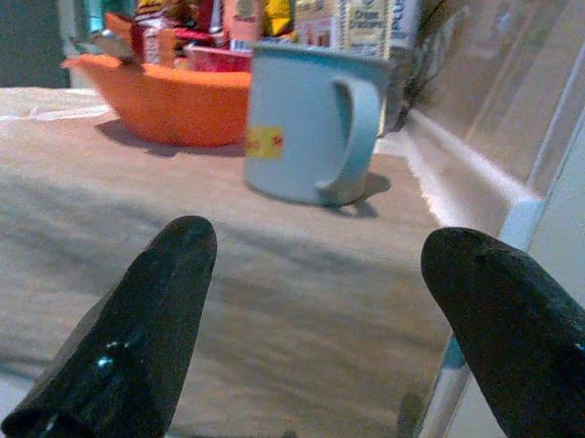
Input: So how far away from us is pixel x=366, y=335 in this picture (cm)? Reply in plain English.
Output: Seen from the camera, pixel x=366, y=335 lies at a depth of 17.5 cm.
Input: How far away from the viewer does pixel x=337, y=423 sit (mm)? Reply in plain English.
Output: The range from the camera to pixel x=337, y=423 is 205 mm.
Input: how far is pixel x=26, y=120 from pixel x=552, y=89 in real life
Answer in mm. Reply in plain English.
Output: Pixel x=26, y=120 lies at a distance from pixel x=552, y=89 of about 379 mm.
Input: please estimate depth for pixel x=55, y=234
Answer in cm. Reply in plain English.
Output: The range from the camera to pixel x=55, y=234 is 19.9 cm.
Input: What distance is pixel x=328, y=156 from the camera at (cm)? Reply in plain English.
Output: Seen from the camera, pixel x=328, y=156 lies at a depth of 18.7 cm.
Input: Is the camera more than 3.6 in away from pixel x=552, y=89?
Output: yep
